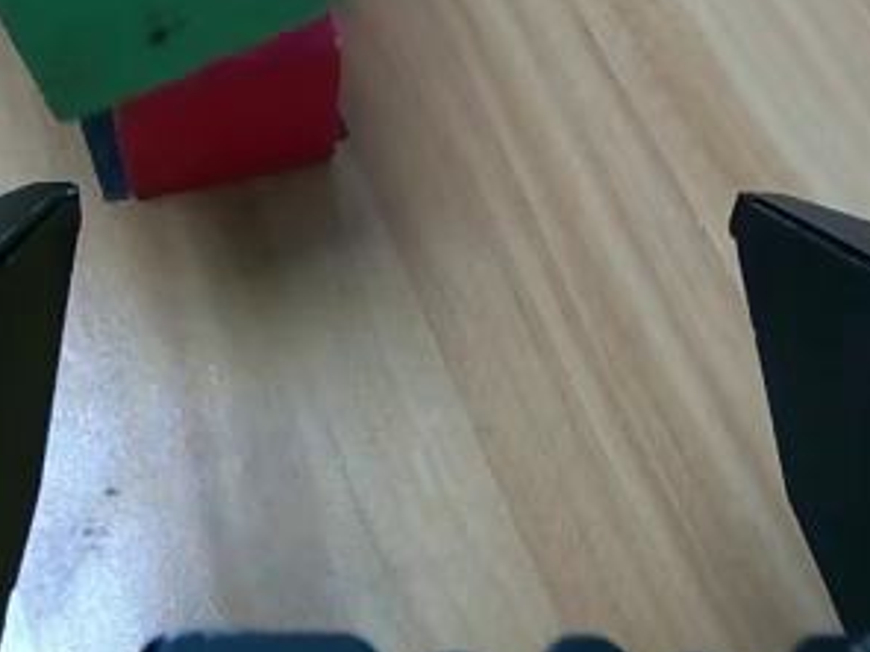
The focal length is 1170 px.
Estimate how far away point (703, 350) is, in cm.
20.7
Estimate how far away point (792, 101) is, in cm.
23.4
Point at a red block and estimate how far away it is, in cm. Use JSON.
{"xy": [230, 107], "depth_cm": 19.9}
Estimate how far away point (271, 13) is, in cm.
15.0
